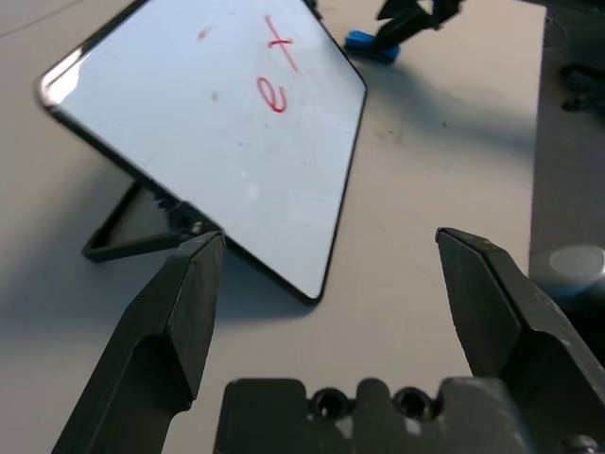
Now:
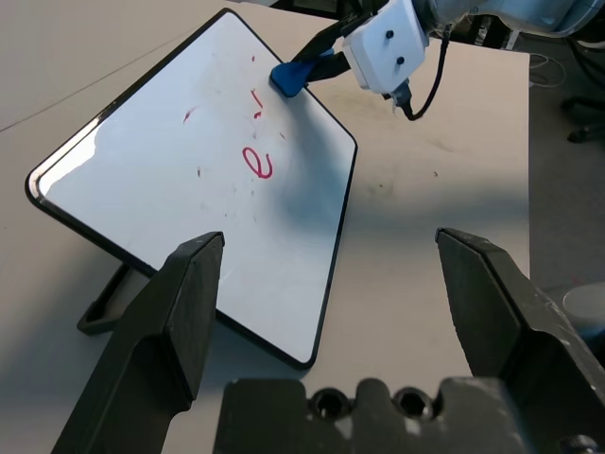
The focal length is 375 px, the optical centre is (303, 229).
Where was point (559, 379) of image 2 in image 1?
on the gripper
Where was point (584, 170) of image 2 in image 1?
[574, 140]
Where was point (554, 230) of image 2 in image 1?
[538, 196]
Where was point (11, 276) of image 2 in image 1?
[10, 197]
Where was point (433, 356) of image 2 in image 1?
[435, 297]
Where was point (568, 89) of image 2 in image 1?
[569, 55]
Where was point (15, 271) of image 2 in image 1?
[13, 193]
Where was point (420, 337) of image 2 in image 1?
[423, 279]
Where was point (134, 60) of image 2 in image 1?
out of view
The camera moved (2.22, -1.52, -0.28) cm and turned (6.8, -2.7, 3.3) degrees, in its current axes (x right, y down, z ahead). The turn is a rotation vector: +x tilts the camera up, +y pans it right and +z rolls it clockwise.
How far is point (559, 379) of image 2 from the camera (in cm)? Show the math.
Match in image 1: it moves with the camera, so can't triangulate
Depth ~ 7.1 cm
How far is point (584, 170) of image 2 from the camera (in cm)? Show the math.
Match in image 1: (574, 140)
Lens distortion: small
Corrected for the turn = (574, 140) rotated by (-6.8, 2.7, -3.3) degrees = (591, 168)
Disparity in x = 591 - 584 = 7 px, too small to triangulate
Depth ~ 158.1 cm
